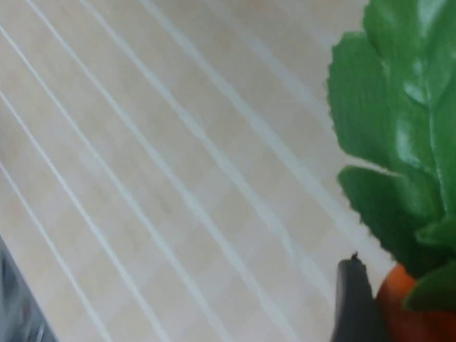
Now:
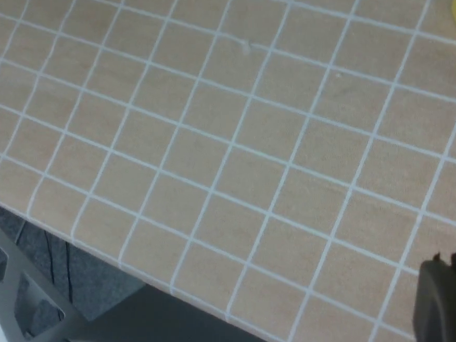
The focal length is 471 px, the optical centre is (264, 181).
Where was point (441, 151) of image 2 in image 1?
out of view
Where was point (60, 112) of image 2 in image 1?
[87, 193]
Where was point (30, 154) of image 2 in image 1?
[47, 219]
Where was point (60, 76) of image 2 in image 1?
[101, 157]
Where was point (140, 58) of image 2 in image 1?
[177, 181]
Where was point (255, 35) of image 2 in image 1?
[288, 220]
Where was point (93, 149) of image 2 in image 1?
[101, 247]
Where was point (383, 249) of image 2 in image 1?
out of view
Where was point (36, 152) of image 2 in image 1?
[52, 220]
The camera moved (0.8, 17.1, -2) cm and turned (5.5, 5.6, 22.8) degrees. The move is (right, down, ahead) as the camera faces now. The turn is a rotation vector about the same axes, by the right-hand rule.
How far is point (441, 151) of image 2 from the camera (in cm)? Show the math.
Match in image 1: out of view, so can't triangulate
Estimated depth ~ 30.8 cm
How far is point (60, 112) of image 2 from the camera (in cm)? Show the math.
Match in image 1: (87, 193)
Lens distortion: small
With the camera's turn undone = (87, 193) rotated by (-5.5, -5.6, -22.8) degrees = (59, 320)
Disparity in y = 320 - 112 = 208 px
Pixels from centre = 320 - 181 = 139 px
Depth = (focal length * move down - pixels from centre * move ahead) / disparity = (471 * 17.1 - 139 * (-2)) / 208 = (8054.1 - (-278)) / 208 = 8332.1 / 208 = 40.1 cm
